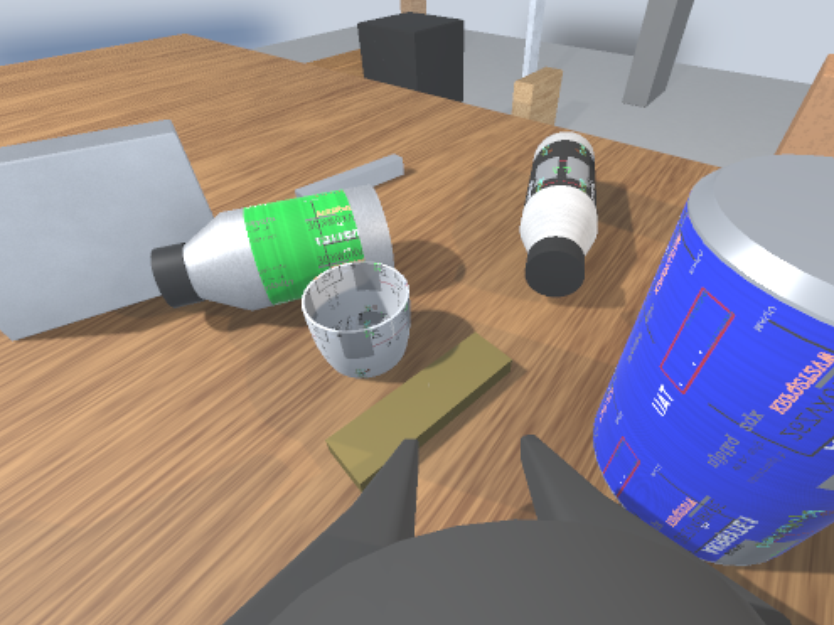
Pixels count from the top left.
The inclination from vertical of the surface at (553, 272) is 0 degrees.
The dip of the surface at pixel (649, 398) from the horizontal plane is 90 degrees.
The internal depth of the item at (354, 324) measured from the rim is 1.2 inches.
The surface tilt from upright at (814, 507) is 0 degrees.
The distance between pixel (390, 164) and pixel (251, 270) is 6.6 inches.
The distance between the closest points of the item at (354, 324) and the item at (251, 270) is 0.4 inches.
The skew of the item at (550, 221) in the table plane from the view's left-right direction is 74 degrees.
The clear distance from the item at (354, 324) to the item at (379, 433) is 0.5 inches.
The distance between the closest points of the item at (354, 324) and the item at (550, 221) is 2.5 inches.
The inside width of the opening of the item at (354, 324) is 1.7 inches.
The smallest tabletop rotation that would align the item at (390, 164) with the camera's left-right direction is 40 degrees.
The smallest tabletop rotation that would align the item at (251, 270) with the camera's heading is 74 degrees.
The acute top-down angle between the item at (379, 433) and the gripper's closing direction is 41 degrees.
